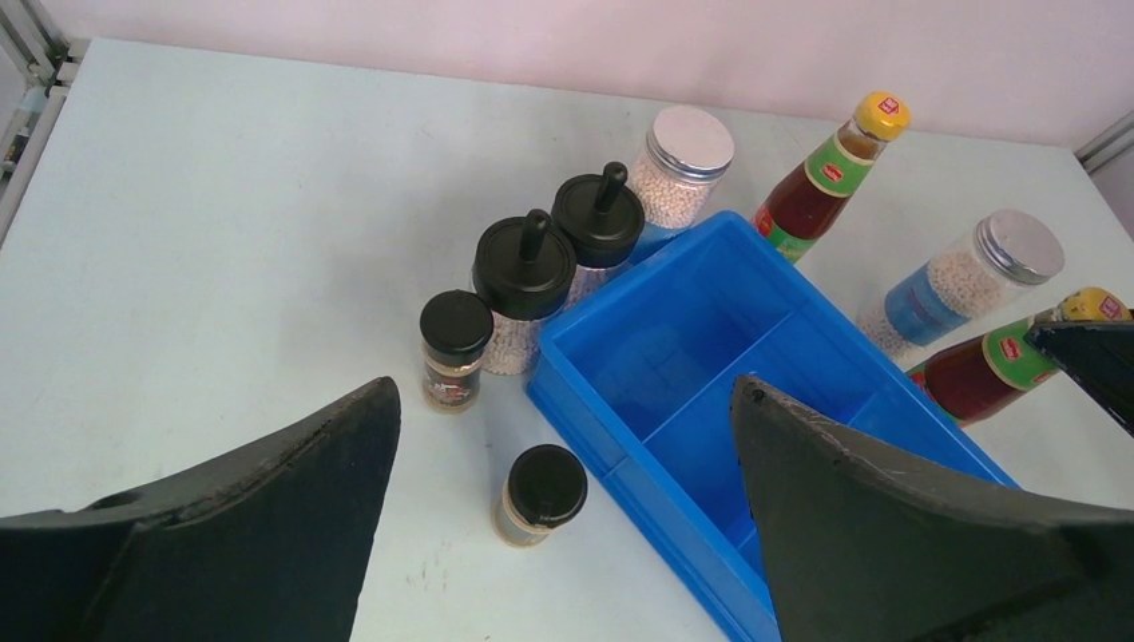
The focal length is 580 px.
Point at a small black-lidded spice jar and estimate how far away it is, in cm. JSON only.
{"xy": [455, 321], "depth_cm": 32.2}
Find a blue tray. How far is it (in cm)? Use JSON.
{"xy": [710, 314], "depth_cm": 48.3}
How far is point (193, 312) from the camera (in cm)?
39.7
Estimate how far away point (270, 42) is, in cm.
51.8
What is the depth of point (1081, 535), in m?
0.047
